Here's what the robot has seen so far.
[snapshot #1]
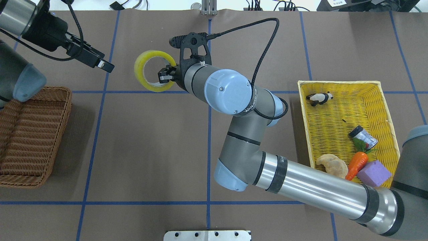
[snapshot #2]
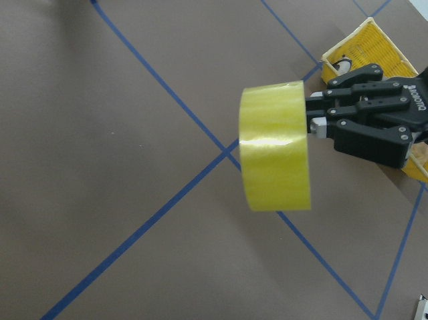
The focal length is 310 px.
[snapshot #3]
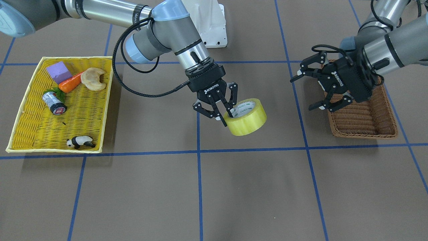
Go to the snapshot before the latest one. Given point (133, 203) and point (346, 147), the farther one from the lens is point (133, 203).
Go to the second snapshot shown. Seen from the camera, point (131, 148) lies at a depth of 461mm.
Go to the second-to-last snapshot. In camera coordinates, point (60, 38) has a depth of 478mm.
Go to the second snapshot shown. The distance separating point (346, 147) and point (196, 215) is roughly 251mm.
